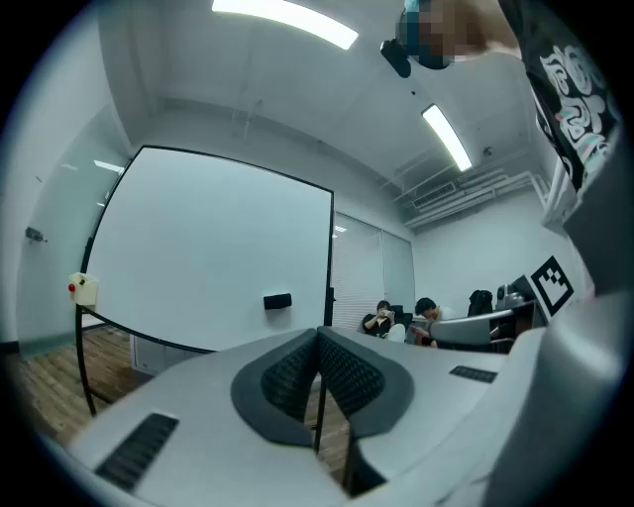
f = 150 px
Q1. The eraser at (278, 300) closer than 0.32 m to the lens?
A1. No

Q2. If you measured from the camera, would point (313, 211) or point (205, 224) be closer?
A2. Point (205, 224)

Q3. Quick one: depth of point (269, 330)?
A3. 0.541 m

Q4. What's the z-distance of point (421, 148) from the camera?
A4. 2.013 m

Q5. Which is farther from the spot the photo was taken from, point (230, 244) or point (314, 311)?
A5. Point (314, 311)

